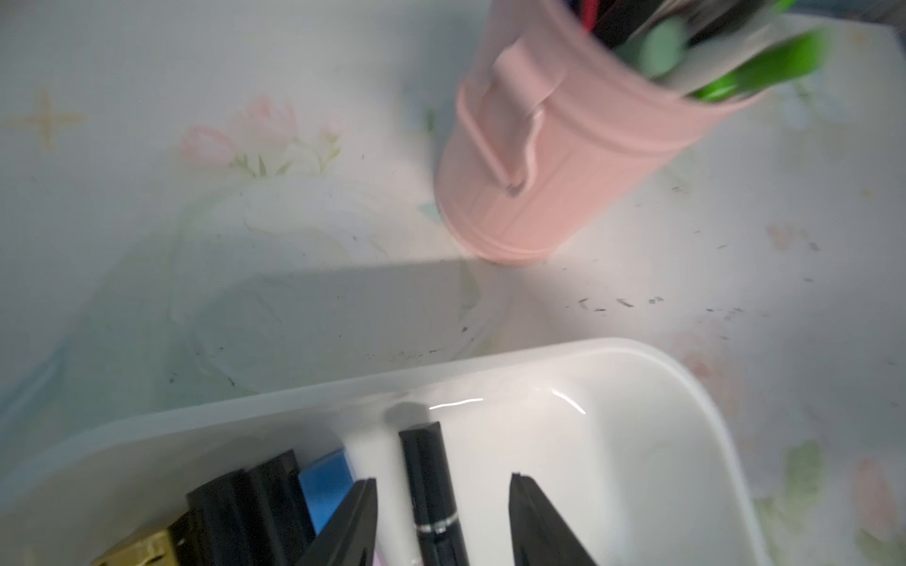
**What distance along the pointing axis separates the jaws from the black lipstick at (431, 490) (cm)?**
3.1

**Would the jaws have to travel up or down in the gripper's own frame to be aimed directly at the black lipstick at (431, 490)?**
down

